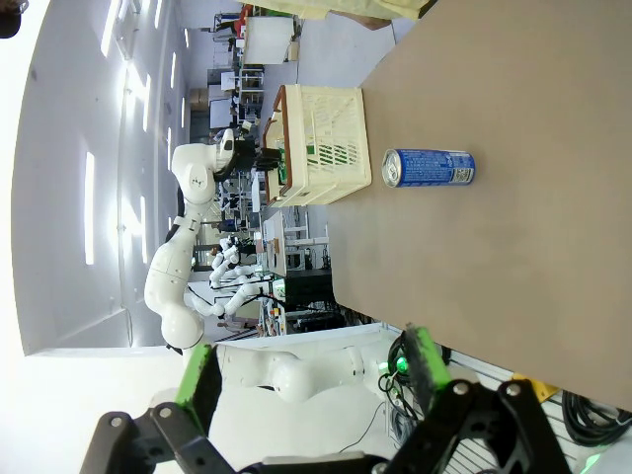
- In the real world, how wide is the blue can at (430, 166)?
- Somewhere near 5.0 centimeters.
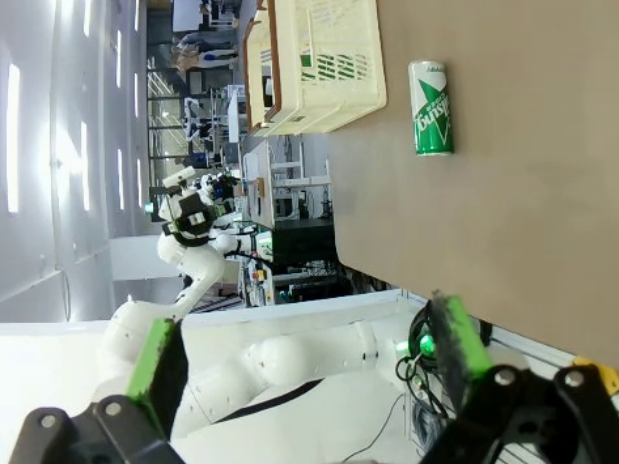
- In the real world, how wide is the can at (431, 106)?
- Somewhere near 5.3 centimeters.
